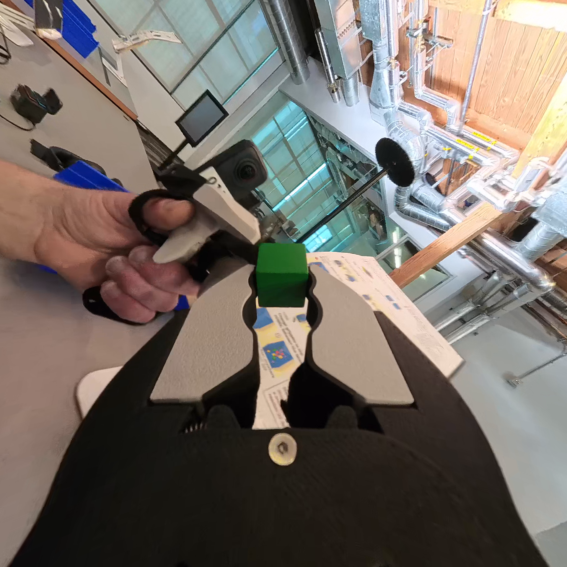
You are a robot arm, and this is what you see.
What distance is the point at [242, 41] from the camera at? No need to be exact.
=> 4.07 metres.
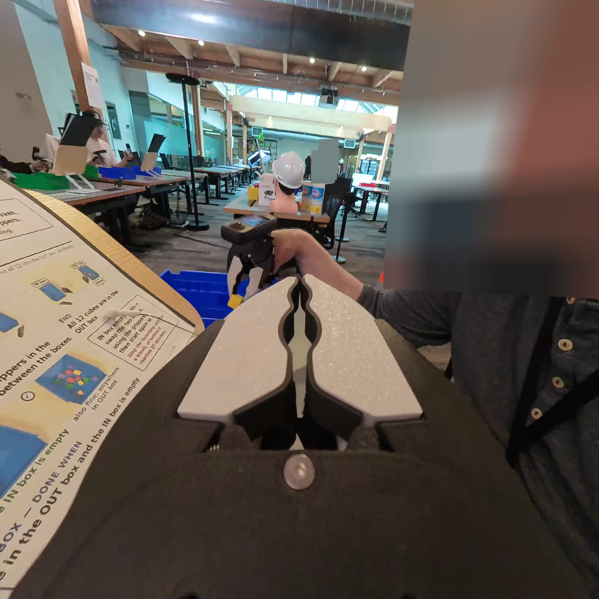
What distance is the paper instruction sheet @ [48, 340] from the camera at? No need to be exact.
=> 0.19 metres.
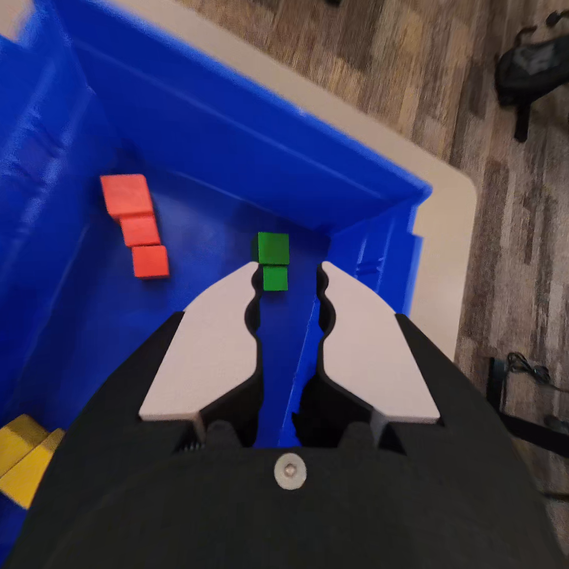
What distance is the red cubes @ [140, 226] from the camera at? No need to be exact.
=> 0.18 metres.
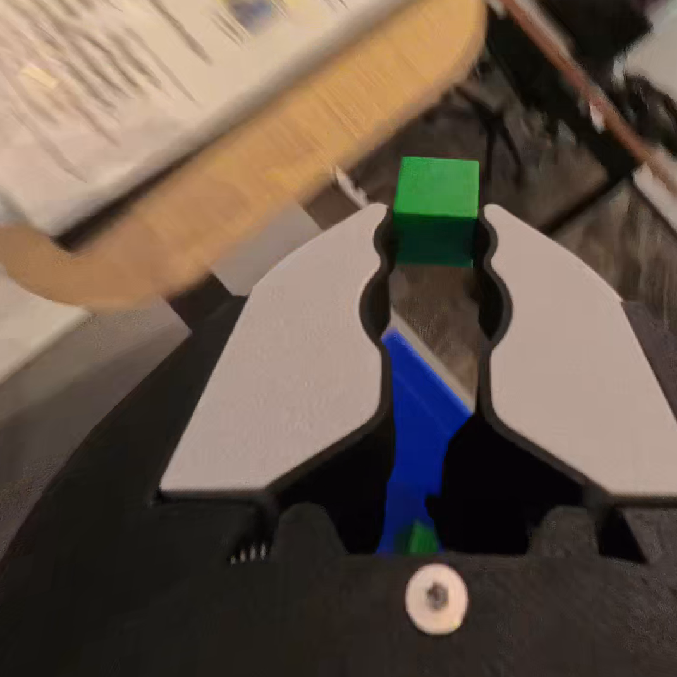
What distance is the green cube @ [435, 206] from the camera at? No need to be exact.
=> 0.12 metres.
